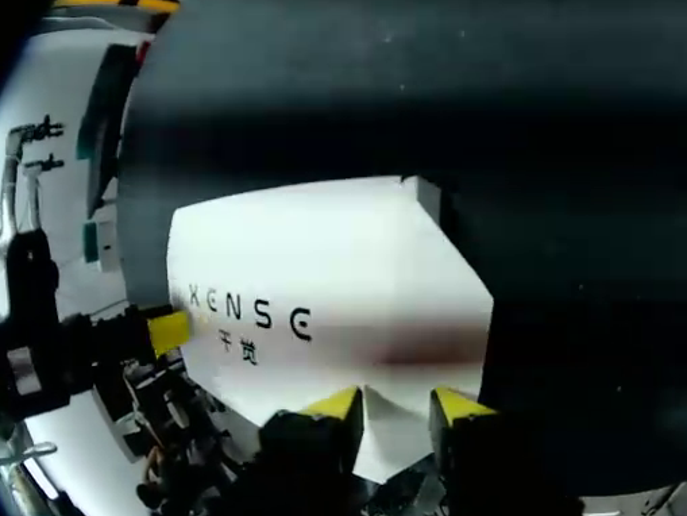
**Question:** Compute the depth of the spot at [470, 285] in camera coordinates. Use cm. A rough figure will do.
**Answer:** 9 centimetres.

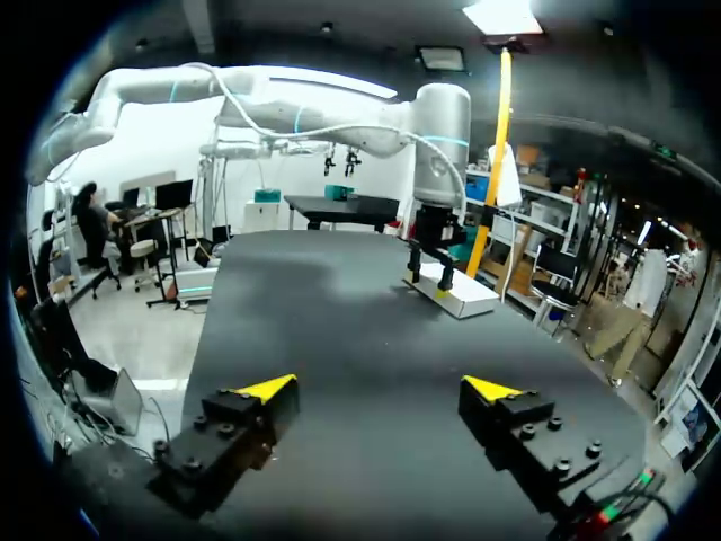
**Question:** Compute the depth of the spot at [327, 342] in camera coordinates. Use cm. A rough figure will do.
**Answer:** 34 centimetres.

